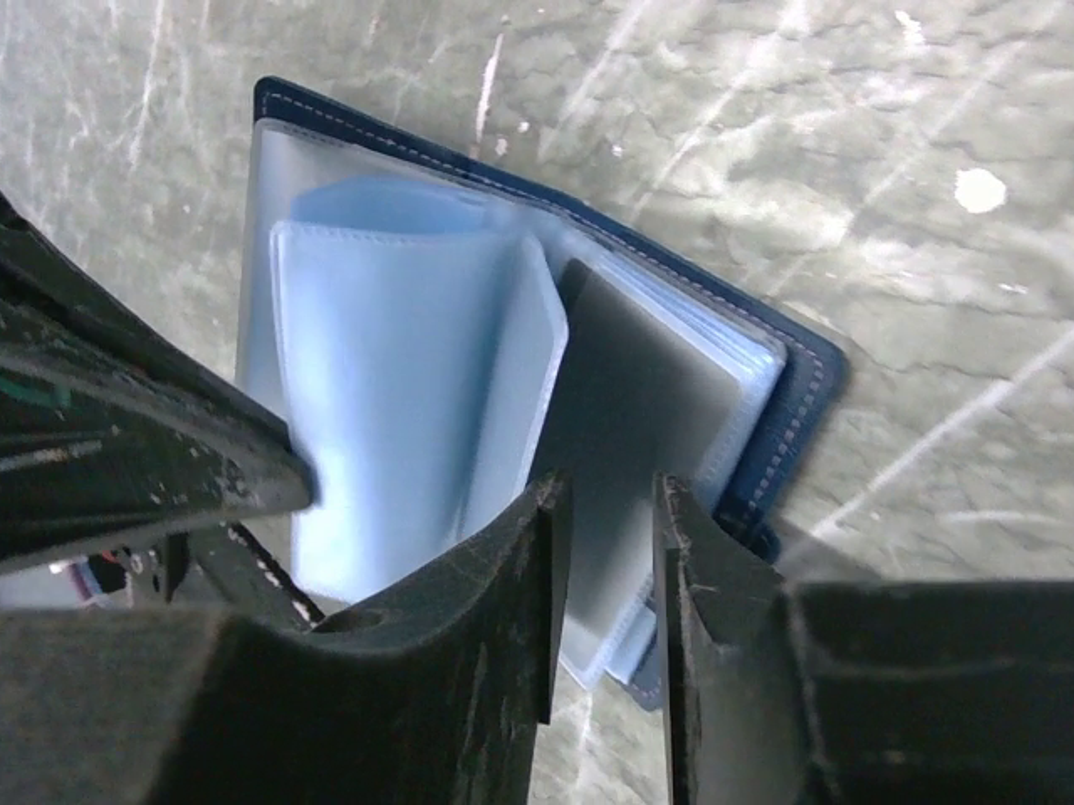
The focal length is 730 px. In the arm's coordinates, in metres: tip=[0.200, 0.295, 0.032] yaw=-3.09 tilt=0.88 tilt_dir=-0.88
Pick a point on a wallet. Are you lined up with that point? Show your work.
Wallet: pixel (490, 344)
Going straight down, the gripper lands at: (675, 463)
Offset right in the picture ≈ -0.043 m
Offset up in the picture ≈ 0.026 m
Picture right, in the arm's axes = (cos(yaw), sin(yaw)) = (cos(-3.09), sin(-3.09)) = (-0.999, -0.052)
Picture up, in the arm's axes = (-sin(yaw), cos(yaw)) = (0.052, -0.999)
Move = offset right × picture right + offset up × picture up = -0.043 × (-0.999, -0.052) + 0.026 × (0.052, -0.999) = (0.044, -0.024) m
New position = tip + move = (0.200, 0.295) + (0.044, -0.024) = (0.244, 0.271) m
Length of the move = √(0.044² + (-0.024)²) = 0.050 m
Lined up (within 0.02 m)? 0.050 ≥ 0.02, so no
